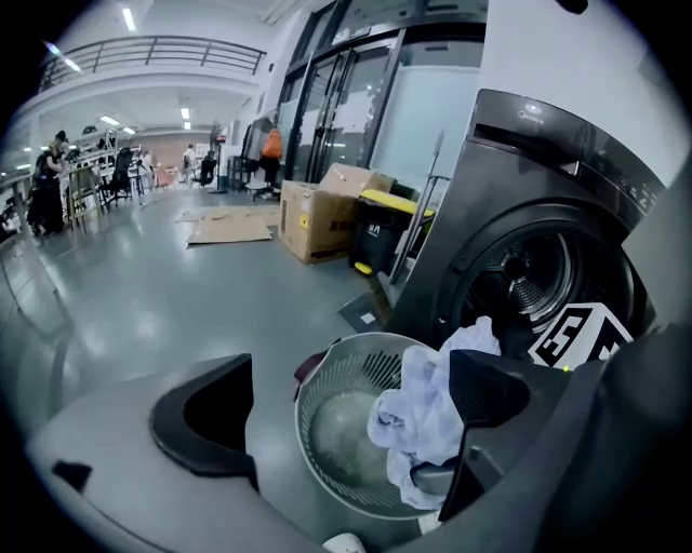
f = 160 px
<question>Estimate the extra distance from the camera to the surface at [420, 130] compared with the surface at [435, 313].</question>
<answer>30.0 in.</answer>
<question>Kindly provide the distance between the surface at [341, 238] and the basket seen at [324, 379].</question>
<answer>38.6 in.</answer>
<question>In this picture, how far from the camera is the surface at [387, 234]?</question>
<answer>35.9 in.</answer>
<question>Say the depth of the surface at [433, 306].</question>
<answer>13.0 in.</answer>
